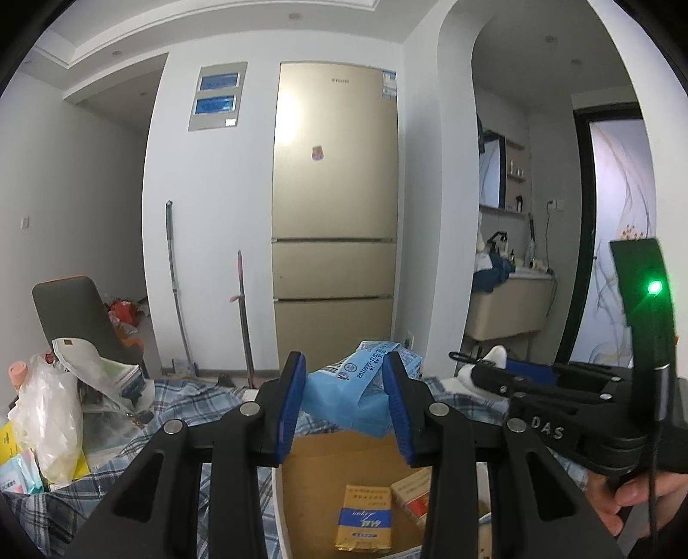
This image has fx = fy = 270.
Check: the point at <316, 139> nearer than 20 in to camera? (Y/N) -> N.
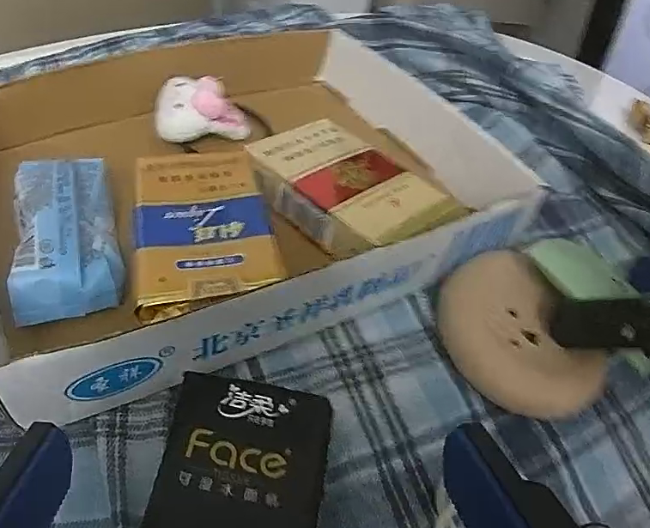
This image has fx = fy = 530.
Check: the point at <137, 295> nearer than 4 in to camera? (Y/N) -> N.
